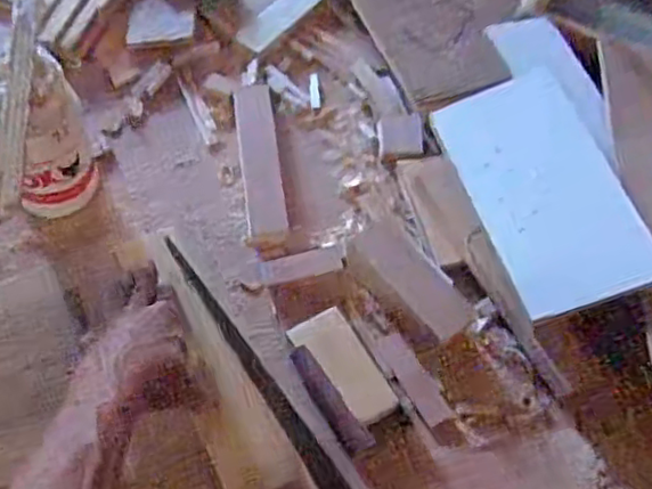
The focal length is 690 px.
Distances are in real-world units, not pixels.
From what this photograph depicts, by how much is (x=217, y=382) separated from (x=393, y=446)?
0.151m

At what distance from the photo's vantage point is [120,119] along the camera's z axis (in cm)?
68.4

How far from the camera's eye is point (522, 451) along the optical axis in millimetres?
573

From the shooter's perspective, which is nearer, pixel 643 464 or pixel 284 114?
pixel 643 464

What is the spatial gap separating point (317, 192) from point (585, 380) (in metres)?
0.287

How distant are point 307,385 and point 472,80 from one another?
345mm

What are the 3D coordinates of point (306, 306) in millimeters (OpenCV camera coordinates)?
(-19, 55, 610)

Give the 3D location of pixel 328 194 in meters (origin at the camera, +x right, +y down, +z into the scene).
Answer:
(0.000, -0.047, 0.680)

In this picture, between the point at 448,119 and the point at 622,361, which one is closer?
the point at 622,361

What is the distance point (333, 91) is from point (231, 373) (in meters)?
0.340

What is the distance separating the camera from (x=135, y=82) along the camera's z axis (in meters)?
0.712

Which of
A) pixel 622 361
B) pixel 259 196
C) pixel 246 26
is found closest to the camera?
pixel 622 361

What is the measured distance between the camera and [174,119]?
69.9 cm

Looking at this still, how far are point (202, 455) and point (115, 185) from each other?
283 mm

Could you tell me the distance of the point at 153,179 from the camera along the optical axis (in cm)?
66.3

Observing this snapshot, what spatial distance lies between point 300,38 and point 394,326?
34.8 cm

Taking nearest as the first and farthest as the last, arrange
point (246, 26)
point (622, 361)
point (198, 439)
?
1. point (198, 439)
2. point (622, 361)
3. point (246, 26)

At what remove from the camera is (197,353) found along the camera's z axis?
532 mm

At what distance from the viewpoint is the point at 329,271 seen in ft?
2.052

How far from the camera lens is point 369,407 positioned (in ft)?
1.839

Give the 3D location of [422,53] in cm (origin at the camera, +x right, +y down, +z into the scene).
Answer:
(9.3, -19.1, 75.0)

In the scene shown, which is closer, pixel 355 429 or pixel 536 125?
pixel 355 429

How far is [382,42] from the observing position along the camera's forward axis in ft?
2.513
